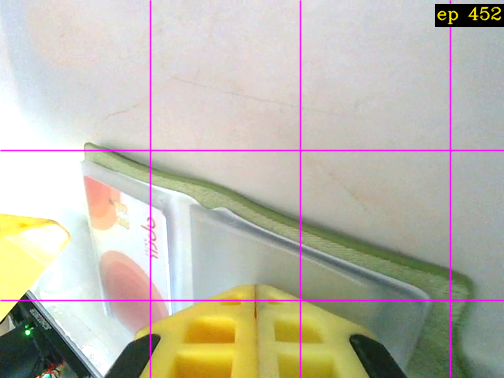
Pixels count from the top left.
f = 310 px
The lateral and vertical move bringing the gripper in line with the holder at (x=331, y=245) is 2.0 cm right and 2.1 cm up.
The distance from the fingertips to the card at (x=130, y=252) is 6.8 cm.
